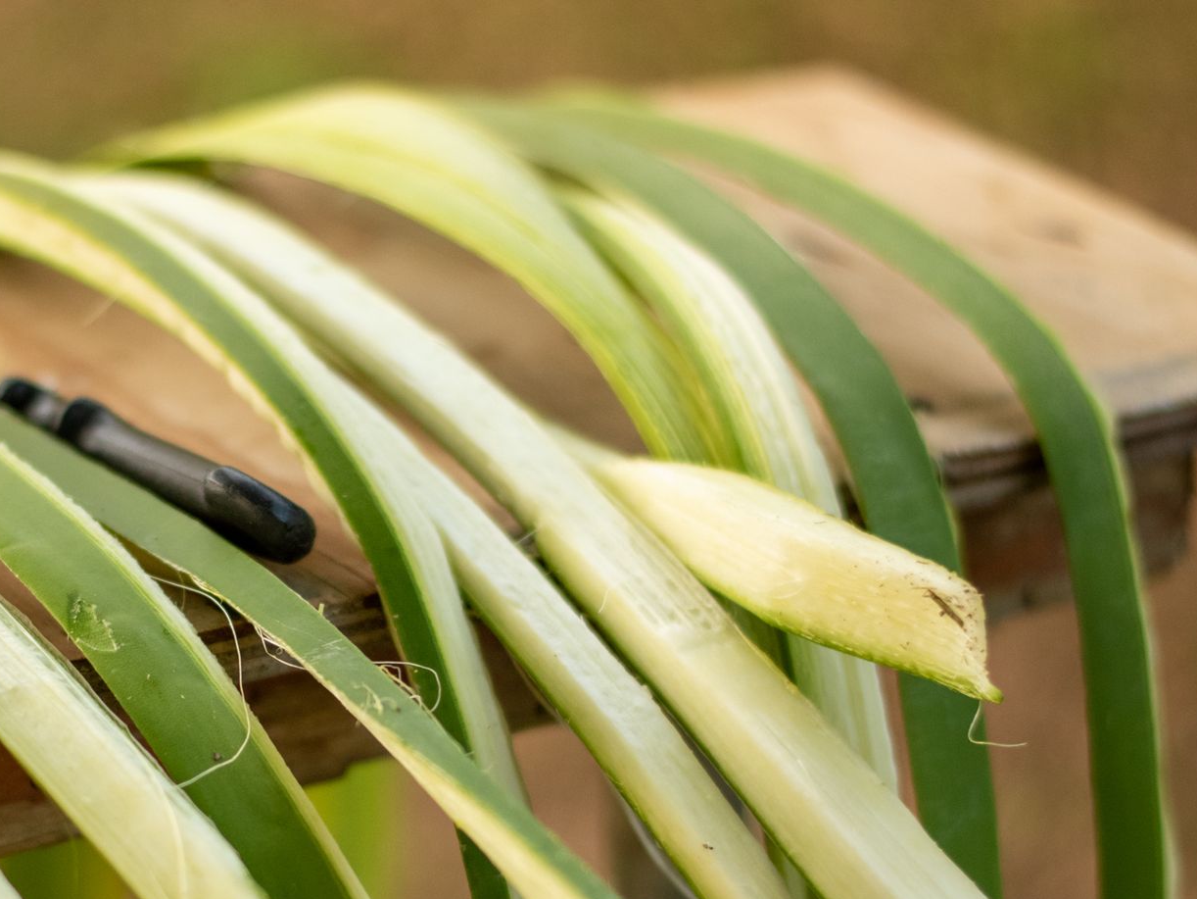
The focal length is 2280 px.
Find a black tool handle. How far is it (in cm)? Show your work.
Position in the image: (169, 472)
Endpoints: (1, 385), (311, 542)
Span in pixels = sqrt((311 - 1)^2 + (542 - 385)^2) = 347 px
Real span: about 11.5 cm
Depth = focal length * real span / span in pixels = 2280 * 11.5 / 347 = 75.6 cm
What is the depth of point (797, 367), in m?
0.794
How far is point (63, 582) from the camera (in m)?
0.676
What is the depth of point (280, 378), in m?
0.729
